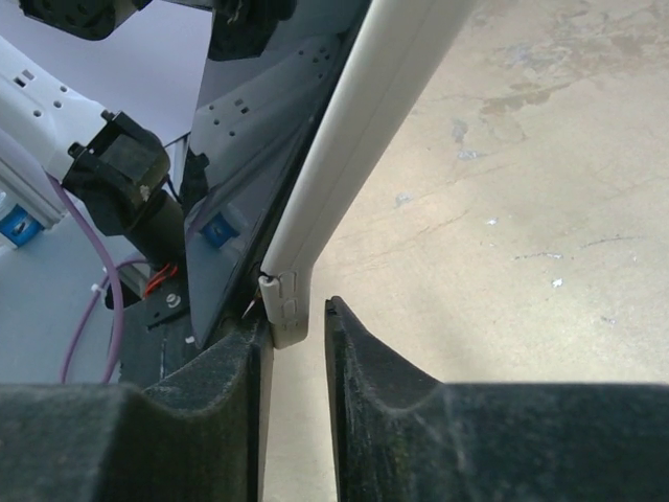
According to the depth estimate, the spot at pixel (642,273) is 10.6 inches from the camera.
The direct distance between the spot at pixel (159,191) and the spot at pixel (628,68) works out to 16.6 inches.
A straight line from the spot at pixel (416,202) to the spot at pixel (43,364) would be 16.2 inches long.
